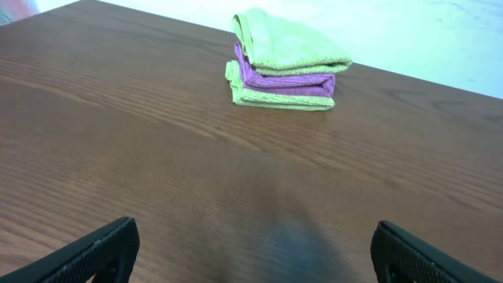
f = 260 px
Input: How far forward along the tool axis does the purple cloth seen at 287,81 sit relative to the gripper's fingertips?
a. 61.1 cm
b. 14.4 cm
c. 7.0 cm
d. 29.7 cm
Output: d.
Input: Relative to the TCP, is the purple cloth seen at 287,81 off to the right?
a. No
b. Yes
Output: b.
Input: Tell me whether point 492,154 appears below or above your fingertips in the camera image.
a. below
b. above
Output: b.
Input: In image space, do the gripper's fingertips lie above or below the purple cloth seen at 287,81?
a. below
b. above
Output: a.
